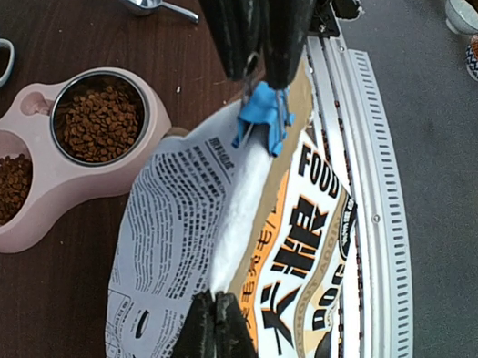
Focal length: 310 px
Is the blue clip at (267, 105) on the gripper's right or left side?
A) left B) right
B

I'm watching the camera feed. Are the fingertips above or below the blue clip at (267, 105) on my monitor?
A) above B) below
B

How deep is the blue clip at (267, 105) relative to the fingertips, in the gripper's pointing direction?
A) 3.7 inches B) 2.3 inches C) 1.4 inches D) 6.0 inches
C

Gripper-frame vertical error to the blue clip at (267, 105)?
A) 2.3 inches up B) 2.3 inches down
A

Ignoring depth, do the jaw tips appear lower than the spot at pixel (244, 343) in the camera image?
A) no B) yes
A

